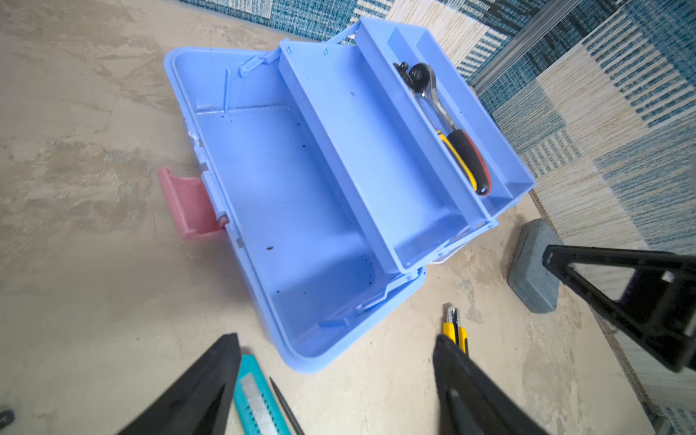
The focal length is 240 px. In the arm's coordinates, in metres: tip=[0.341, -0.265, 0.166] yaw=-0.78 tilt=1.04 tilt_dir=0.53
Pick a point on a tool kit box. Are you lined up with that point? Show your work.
Tool kit box: at (380, 175)
Spot straight below the gripper: (282, 354)
Offset right in the image: about 0.084 m
Offset up in the image: about 0.149 m
Image right, in the arm's axes = (cos(yaw), sin(yaw)) = (cos(-0.78), sin(-0.78)) = (0.711, -0.703)
Image up, in the arm's axes = (-sin(yaw), cos(yaw)) = (0.703, 0.711)
Move = offset right * image right + offset up * image up = 0.084 * (0.711, -0.703) + 0.149 * (0.703, 0.711) = (0.164, 0.047) m
New position = tip + move = (0.341, -0.265) + (0.164, 0.047) = (0.505, -0.218) m
Length of the move = sqrt(0.164^2 + 0.047^2) = 0.171 m
Lined up (within 0.02 m)? 0.171 >= 0.02, so no
